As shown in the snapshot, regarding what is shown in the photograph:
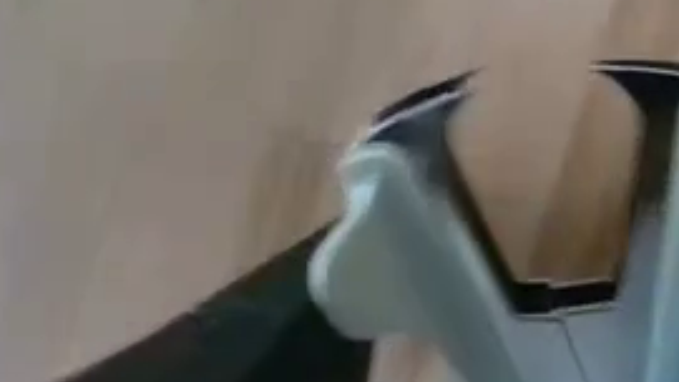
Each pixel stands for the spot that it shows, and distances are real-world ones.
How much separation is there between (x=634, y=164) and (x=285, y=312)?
1.45 inches

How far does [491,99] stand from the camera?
0.089 metres

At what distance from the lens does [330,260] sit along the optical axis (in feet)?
0.252

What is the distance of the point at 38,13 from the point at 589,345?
0.074 metres

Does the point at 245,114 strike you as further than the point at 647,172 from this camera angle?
Yes

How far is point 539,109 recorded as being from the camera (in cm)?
8.7

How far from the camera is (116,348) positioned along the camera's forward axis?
10.6 centimetres

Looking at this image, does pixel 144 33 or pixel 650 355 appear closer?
pixel 650 355

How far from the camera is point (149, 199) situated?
4.03 inches

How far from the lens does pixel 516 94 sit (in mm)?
88

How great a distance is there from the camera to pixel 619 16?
8.3 centimetres

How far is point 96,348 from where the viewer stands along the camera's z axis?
107 mm

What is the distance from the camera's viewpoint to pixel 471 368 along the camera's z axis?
8.2 cm

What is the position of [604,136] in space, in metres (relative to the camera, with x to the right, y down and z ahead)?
(0.029, -0.006, 0.085)

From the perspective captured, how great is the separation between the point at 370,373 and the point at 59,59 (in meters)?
0.052

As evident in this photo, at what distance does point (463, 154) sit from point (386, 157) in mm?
19

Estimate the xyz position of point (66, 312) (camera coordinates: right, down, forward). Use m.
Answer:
(-0.032, 0.014, 0.108)

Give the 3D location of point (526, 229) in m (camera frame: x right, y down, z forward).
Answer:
(0.020, 0.004, 0.087)
